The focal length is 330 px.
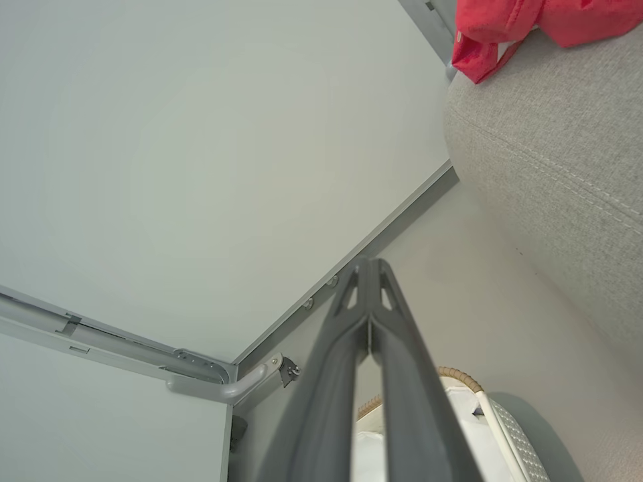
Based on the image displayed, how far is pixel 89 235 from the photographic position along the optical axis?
0.72m

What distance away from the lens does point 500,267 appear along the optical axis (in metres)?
0.55

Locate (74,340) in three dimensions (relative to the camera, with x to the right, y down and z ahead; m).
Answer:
(-0.546, 0.221, 0.771)

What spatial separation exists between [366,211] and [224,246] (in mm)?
333

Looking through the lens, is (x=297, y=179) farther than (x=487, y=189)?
Yes

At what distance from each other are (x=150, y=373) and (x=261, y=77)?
706 millimetres

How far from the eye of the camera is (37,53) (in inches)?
20.68

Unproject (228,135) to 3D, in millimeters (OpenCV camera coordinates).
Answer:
(-172, -197, 630)

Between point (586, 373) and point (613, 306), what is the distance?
28.2 centimetres

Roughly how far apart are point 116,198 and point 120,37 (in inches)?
11.48

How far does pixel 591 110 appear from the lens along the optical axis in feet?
0.61

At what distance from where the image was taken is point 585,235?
0.19 metres

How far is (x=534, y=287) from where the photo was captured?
48.9 centimetres

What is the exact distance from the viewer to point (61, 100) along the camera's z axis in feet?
1.86

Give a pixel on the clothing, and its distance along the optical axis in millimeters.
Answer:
[532,24], 210 millimeters

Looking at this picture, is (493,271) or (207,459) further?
(207,459)

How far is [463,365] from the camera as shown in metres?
0.52

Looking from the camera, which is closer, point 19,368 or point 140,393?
point 19,368
